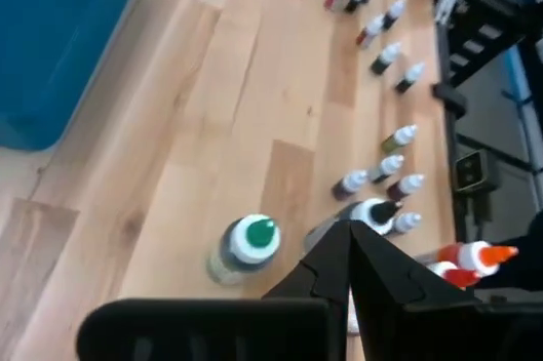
**How far must the end effector travel sideways and vertically to aim directly at the bottle at 248,247 in centimeters? Positive means right and up.**
[-5, -5]

**tcp to the bottle at 248,247 along the approach axis, how far
(Unit: centimeters)**
7

